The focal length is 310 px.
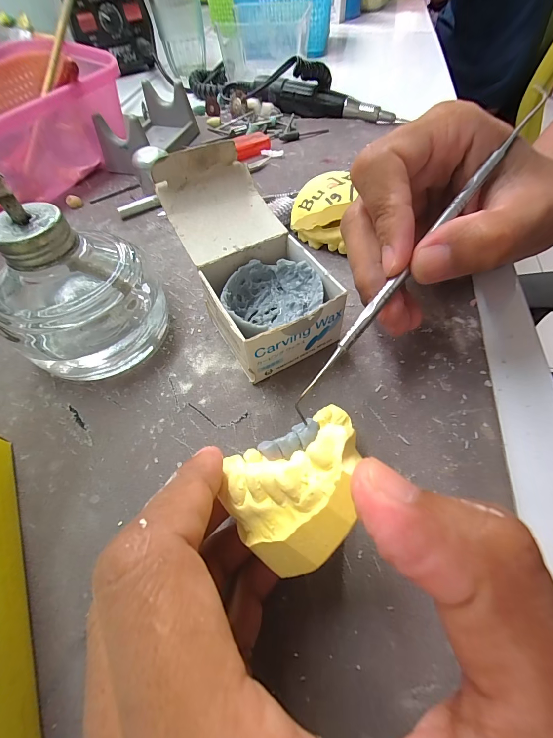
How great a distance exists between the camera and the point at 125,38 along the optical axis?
16.47 inches

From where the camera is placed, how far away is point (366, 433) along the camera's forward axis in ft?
0.47

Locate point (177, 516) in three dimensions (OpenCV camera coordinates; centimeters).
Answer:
(-2.0, 3.0, 6.4)

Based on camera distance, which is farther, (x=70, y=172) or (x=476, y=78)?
(x=476, y=78)

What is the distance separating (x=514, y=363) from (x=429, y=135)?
0.12m

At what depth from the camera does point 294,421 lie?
147 mm

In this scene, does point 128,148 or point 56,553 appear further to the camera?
point 128,148

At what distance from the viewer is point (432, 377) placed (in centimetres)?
15.6

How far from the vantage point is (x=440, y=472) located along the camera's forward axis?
0.431 ft

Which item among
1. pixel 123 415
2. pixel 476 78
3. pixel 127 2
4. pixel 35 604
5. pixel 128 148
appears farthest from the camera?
pixel 476 78

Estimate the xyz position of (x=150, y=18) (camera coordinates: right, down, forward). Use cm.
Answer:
(-16.3, -45.5, 40.6)

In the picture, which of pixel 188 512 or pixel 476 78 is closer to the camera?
pixel 188 512

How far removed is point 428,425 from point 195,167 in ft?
0.57

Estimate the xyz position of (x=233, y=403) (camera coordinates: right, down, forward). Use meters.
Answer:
(-0.021, 0.017, 0.154)

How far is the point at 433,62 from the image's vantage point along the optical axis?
54.9 centimetres

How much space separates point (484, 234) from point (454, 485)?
9.7 cm

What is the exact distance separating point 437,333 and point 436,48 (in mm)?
663

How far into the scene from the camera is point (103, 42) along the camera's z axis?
0.41 metres

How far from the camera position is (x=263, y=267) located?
170 millimetres

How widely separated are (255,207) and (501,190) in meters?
0.11

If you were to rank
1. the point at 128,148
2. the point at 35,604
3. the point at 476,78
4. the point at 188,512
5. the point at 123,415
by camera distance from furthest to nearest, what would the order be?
the point at 476,78, the point at 128,148, the point at 123,415, the point at 35,604, the point at 188,512

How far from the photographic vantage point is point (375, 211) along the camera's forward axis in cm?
12.3

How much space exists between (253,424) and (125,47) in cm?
57.5
